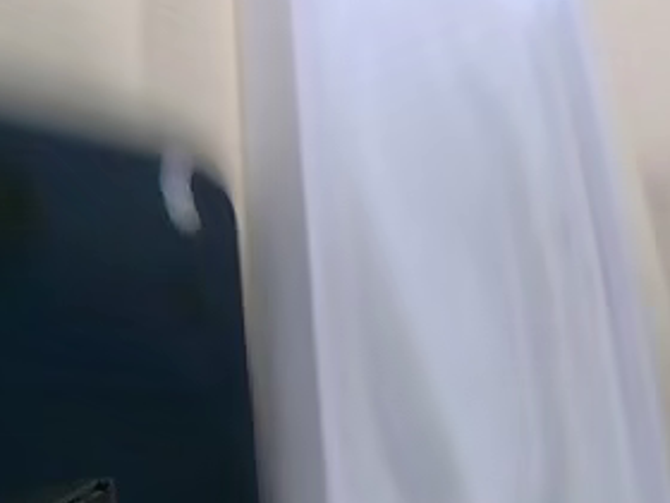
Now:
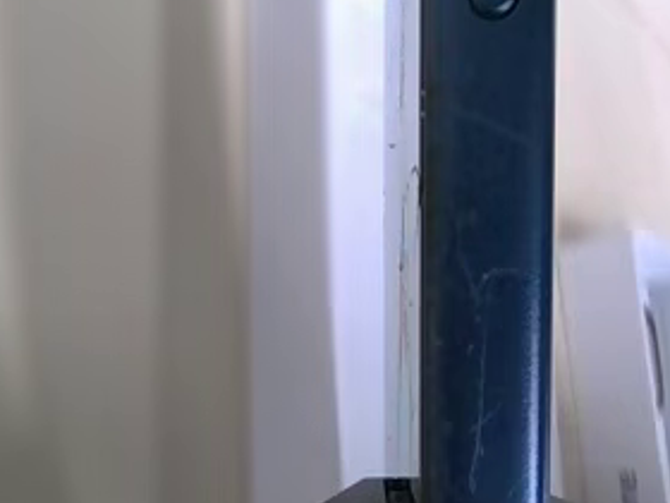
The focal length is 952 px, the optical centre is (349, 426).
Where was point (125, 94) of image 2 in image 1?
[155, 128]
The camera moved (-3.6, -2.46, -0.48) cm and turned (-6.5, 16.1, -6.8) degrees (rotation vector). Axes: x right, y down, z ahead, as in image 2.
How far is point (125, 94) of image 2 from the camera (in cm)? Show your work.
Same point in image 1: (155, 128)
Lens distortion: small
With the camera's turn undone = (155, 128) rotated by (6.5, -16.1, 6.8) degrees = (-115, -76)
Disparity in x = -115 − 125 = -240 px
Pixels from centre = -115 − 349 = -464 px
Depth = (focal length × move right − pixels from centre × move ahead) ÷ disparity = (952 × (-3.6) − (-464) × (-0.48)) ÷ (-240) = (-3427.2 − 222.72) ÷ (-240) = -3649.92 ÷ (-240) = 15.2 cm
